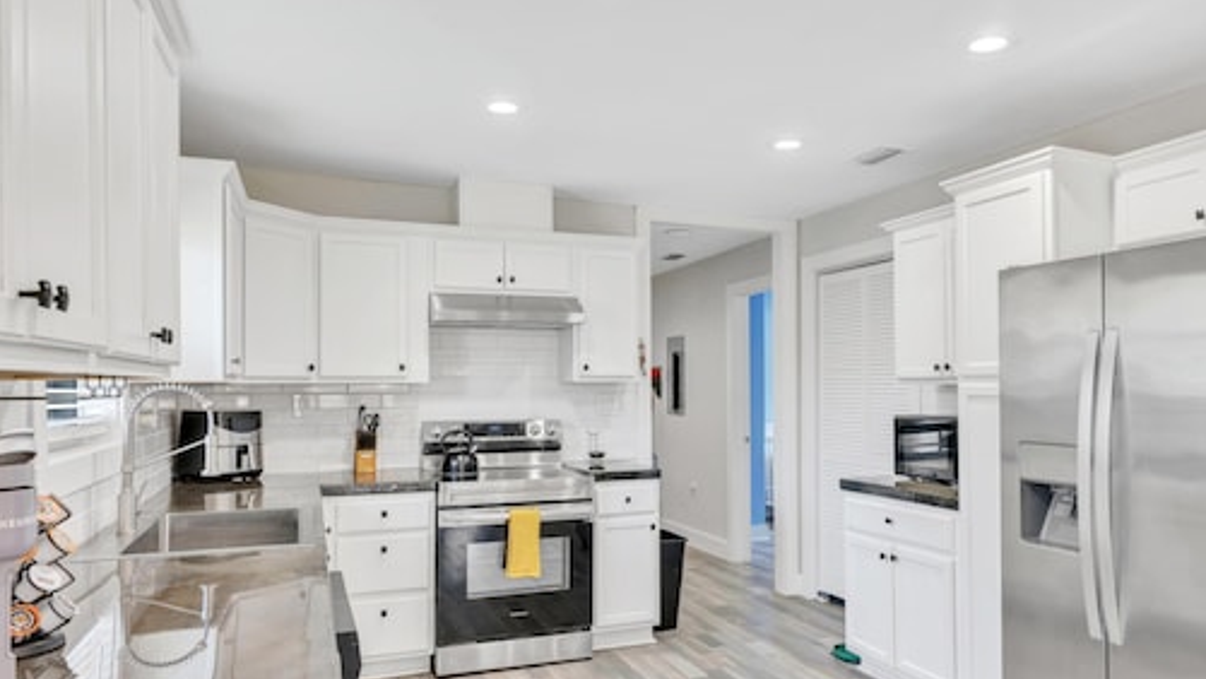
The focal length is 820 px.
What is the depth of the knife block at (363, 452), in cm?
414.5
